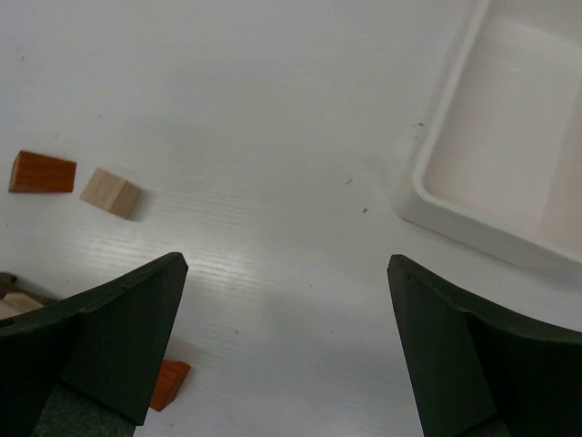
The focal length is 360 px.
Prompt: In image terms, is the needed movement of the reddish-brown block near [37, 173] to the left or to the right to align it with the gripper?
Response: right

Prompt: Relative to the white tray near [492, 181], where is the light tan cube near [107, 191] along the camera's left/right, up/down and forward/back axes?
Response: left 33.0 cm / down 1.1 cm / back 3.0 cm

